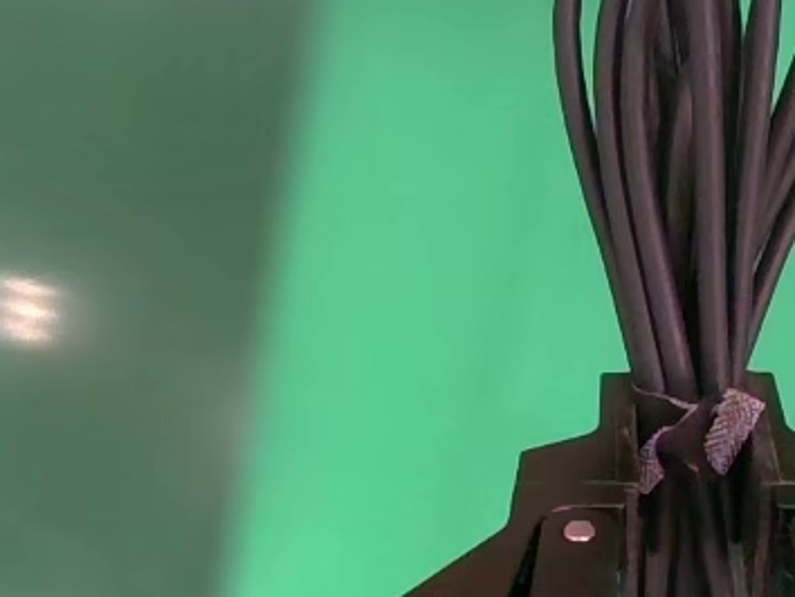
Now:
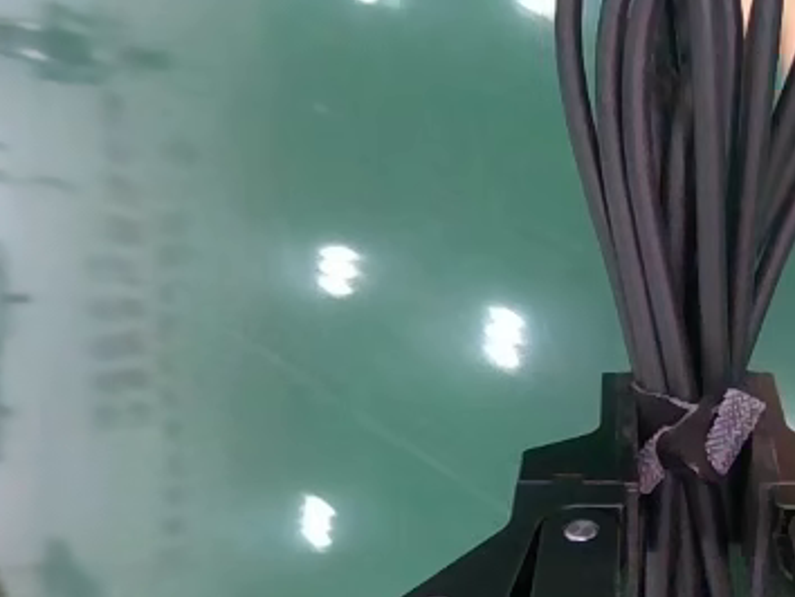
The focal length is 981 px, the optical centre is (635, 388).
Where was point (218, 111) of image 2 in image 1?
out of view
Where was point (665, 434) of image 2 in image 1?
on the gripper
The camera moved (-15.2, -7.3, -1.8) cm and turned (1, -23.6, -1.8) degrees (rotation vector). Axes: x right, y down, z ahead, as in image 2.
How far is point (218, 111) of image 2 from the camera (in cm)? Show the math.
Same point in image 1: out of view, so can't triangulate
Depth by eye ≈ 101.0 cm
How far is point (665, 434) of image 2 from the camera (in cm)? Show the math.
Same point in image 1: it moves with the camera, so can't triangulate
Depth by eye ≈ 15.0 cm
